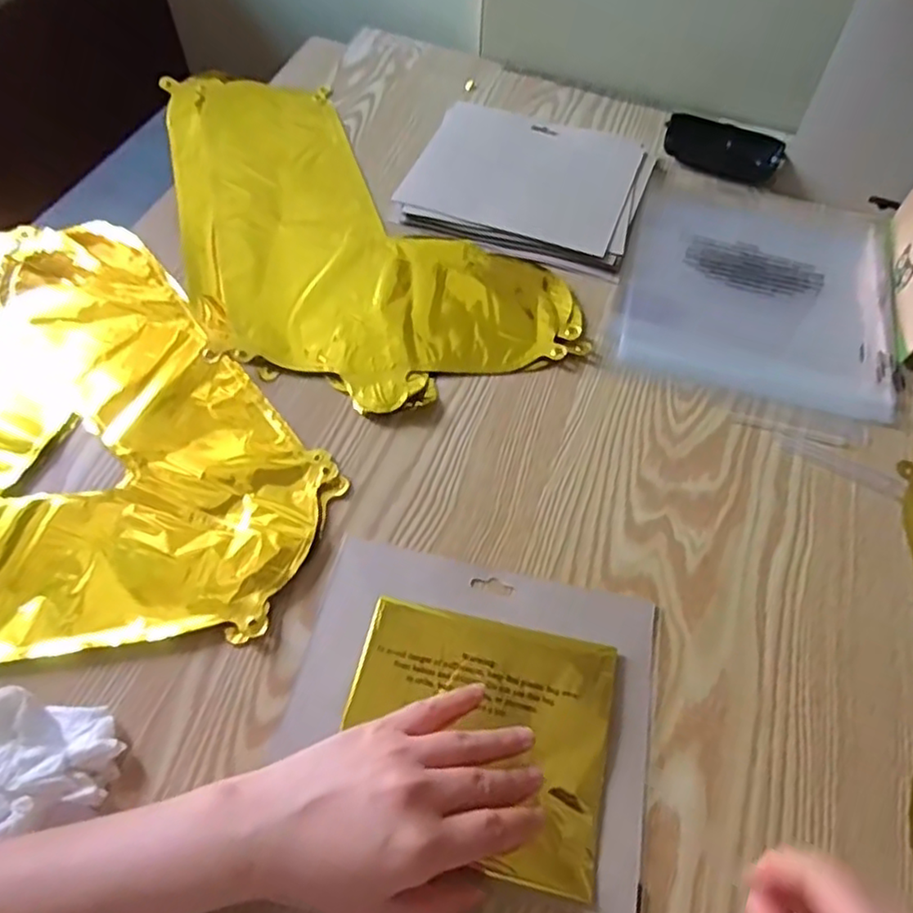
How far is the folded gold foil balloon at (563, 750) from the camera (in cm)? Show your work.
Edge pixels: (339, 725), (605, 785)
Physical span ≈ 14.6 cm
Apparent span = √((605 − 339)² + (785 − 725)²) = 273 px
Focal length ≈ 650 px
Depth = focal length × physical span ÷ apparent span = 650 × 14.6 ÷ 273 = 34.8 cm
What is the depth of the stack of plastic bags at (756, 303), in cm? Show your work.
Edge pixels: (622, 273), (894, 331)
Physical span ≈ 23.8 cm
Apparent span = √((894 − 622)² + (331 − 273)²) = 278 px
Depth = focal length × physical span ÷ apparent span = 650 × 23.8 ÷ 278 = 55.6 cm
